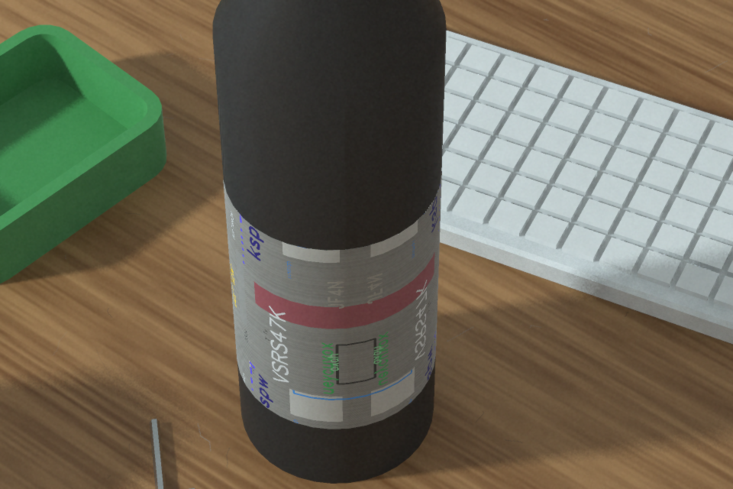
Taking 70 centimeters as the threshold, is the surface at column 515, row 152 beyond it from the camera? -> Yes.
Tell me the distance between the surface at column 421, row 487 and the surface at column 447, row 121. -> I'd say 21.3 centimeters.
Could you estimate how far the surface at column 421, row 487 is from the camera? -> The surface at column 421, row 487 sits about 95.0 centimeters away.
